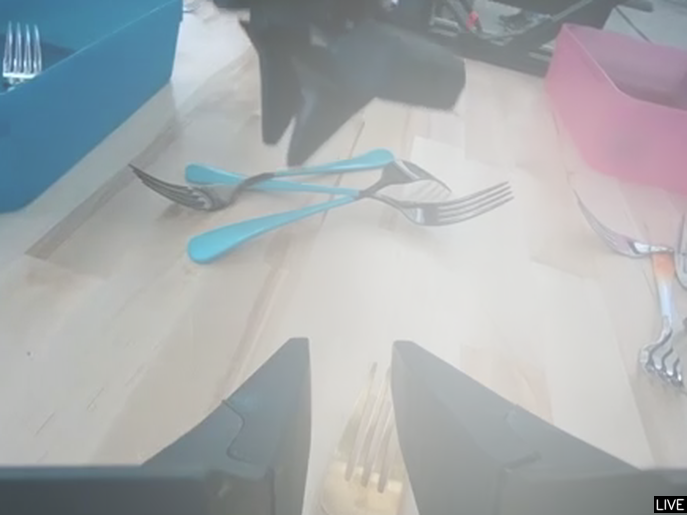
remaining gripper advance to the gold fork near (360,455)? The gripper's remaining advance to be level with the gold fork near (360,455) is 0.066 meters.
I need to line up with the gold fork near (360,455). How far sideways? Centering the tool tip on the gold fork near (360,455) calls for a sideways translation of 0.011 meters to the right.
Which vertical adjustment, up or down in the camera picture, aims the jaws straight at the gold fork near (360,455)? Seen from the hand camera, aiming at the gold fork near (360,455) calls for a shift down.
